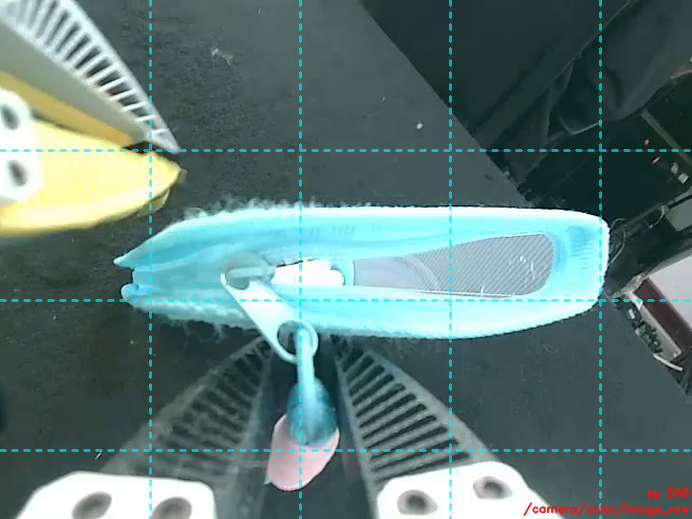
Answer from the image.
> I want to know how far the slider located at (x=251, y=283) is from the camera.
116 millimetres
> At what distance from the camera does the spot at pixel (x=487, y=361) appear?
342 millimetres
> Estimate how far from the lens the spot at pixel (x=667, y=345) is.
1371 millimetres
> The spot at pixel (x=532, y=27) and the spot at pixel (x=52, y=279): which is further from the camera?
the spot at pixel (x=532, y=27)
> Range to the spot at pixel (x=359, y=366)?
111 millimetres
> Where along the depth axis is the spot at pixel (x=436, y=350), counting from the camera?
329 millimetres
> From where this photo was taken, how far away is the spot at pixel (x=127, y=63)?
329 millimetres
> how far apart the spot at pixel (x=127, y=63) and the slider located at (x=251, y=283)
285 millimetres
